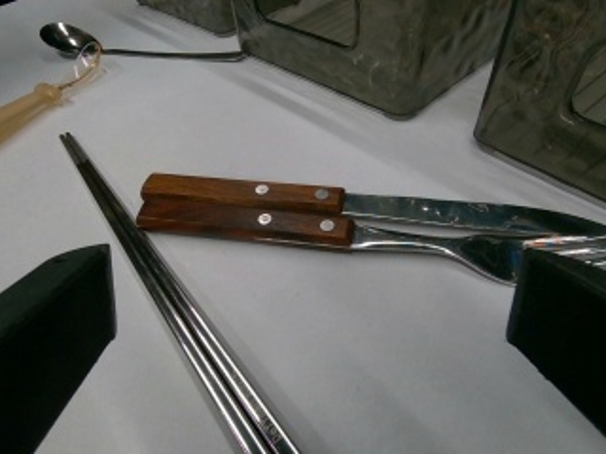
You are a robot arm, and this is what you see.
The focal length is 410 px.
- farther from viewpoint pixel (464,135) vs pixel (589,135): Pixel (464,135)
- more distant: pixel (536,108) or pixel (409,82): Pixel (409,82)
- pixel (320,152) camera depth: 21.4 cm
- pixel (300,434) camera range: 12.7 cm
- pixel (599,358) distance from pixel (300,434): 8.5 cm
